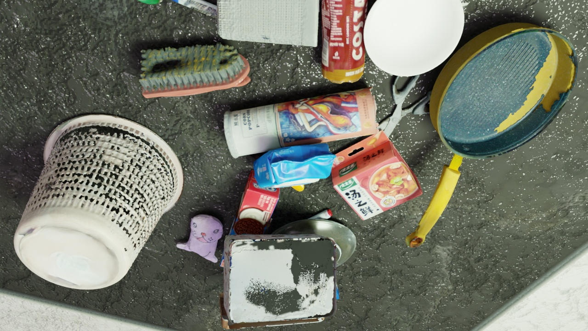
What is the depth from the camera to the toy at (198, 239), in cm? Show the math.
Edges: (176, 244), (217, 261)
Actual size across the line of sight ≈ 8.2 cm
Size in the image = sqrt((217 - 176)^2 + (261 - 244)^2) = 44 px
Focal length ≈ 420 px
Depth = focal length * actual size / size in the image = 420 * 8.2 / 44 = 78.3 cm
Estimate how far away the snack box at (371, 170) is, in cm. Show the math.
Edges: (339, 194), (404, 160)
Actual size across the line of sight ≈ 12.0 cm
Size in the image = sqrt((404 - 339)^2 + (194 - 160)^2) = 73 px
Depth = focal length * actual size / size in the image = 420 * 12.0 / 73 = 69.0 cm
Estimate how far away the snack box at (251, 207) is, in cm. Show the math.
Edges: (253, 170), (232, 235)
Actual size across the line of sight ≈ 12.2 cm
Size in the image = sqrt((253 - 232)^2 + (235 - 170)^2) = 68 px
Depth = focal length * actual size / size in the image = 420 * 12.2 / 68 = 75.4 cm
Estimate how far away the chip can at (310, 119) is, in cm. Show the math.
Edges: (225, 136), (375, 110)
Actual size across the line of sight ≈ 22.3 cm
Size in the image = sqrt((375 - 225)^2 + (136 - 110)^2) = 152 px
Depth = focal length * actual size / size in the image = 420 * 22.3 / 152 = 61.6 cm
